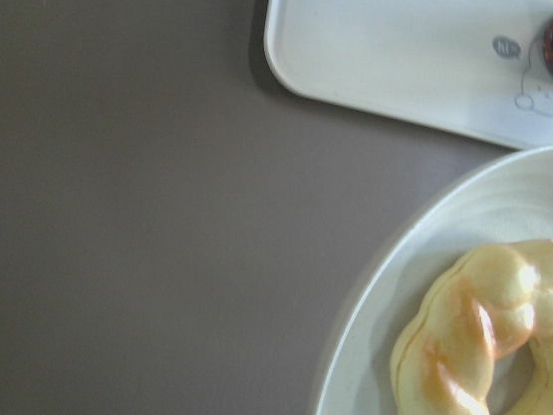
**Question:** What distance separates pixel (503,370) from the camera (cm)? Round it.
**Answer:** About 19 centimetres

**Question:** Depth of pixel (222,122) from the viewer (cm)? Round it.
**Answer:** About 32 centimetres

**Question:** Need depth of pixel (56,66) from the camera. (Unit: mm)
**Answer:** About 290 millimetres

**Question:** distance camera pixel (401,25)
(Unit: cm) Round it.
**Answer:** About 36 centimetres

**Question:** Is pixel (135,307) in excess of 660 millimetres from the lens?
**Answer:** Nope

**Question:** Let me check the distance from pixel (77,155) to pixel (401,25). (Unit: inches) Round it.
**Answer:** About 10 inches

